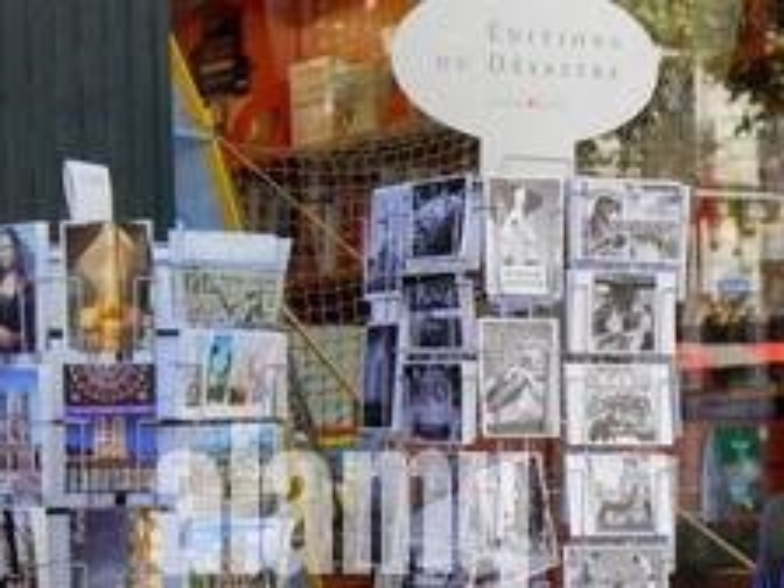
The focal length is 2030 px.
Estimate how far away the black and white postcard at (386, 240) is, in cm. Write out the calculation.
Edge pixels: (390, 184), (381, 295)
Real size ≈ 23.8 cm
Size in pixels = √((390 - 381)² + (295 - 184)²) = 111 px
Distance from the camera = focal length × real size / size in pixels = 2030 × 23.8 / 111 = 435.3 cm
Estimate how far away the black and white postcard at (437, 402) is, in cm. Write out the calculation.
Edge pixels: (437, 359), (437, 444)
Real size ≈ 17.8 cm
Size in pixels = 444 - 359 = 85 px
Distance from the camera = focal length × real size / size in pixels = 2030 × 17.8 / 85 = 425.1 cm
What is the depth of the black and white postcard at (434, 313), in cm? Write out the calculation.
Edge pixels: (440, 274), (440, 353)
Real size ≈ 16.8 cm
Size in pixels = 353 - 274 = 79 px
Distance from the camera = focal length × real size / size in pixels = 2030 × 16.8 / 79 = 431.7 cm
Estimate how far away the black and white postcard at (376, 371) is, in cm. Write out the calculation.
Edge pixels: (382, 322), (376, 433)
Real size ≈ 23.8 cm
Size in pixels = √((382 - 376)² + (433 - 322)²) = 111 px
Distance from the camera = focal length × real size / size in pixels = 2030 × 23.8 / 111 = 435.3 cm
